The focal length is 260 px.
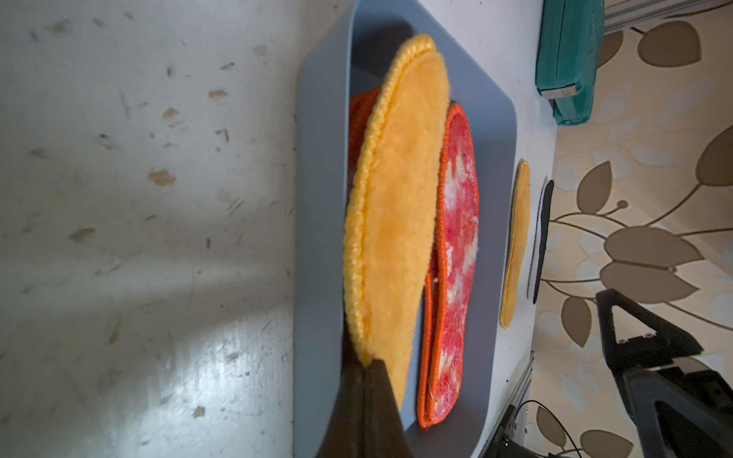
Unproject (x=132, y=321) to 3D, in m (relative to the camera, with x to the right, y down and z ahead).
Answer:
(-0.072, 0.027, 0.079)

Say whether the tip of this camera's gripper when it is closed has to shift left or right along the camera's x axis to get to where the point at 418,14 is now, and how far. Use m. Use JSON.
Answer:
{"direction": "right", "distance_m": 0.021}

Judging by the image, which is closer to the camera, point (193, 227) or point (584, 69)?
point (193, 227)

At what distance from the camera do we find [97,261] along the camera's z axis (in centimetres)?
7.2

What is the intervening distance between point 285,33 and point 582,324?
79.4cm

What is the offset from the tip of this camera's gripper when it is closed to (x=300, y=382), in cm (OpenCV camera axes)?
(-3.0, 1.6, 2.3)

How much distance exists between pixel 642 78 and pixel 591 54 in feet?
0.772

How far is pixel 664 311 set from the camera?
0.517 metres

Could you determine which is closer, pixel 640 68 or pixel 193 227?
pixel 193 227

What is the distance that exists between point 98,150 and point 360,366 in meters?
0.097

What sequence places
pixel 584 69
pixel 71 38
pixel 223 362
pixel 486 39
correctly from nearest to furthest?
pixel 71 38 → pixel 223 362 → pixel 486 39 → pixel 584 69

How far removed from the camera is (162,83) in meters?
0.078

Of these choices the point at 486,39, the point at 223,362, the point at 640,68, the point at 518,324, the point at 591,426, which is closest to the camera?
the point at 223,362

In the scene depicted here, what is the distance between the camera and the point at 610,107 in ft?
1.822

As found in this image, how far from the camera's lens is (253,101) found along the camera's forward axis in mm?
97

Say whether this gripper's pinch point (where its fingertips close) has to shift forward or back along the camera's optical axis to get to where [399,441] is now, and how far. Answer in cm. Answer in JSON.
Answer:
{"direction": "back", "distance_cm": 3.6}

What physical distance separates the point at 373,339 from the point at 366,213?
41mm

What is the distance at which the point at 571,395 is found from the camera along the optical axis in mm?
621

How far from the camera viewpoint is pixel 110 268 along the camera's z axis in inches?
2.91

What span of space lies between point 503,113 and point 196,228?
0.208 metres

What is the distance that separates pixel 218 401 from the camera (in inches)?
3.95

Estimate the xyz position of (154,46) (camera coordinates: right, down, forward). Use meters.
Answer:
(-0.063, -0.050, 0.075)

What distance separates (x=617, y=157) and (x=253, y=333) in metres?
0.763

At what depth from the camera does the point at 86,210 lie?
6.9 cm

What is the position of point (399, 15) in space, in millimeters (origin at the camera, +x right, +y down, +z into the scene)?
(13, -77, 98)

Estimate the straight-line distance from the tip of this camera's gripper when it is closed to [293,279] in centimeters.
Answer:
4.9

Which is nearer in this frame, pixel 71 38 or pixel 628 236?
pixel 71 38
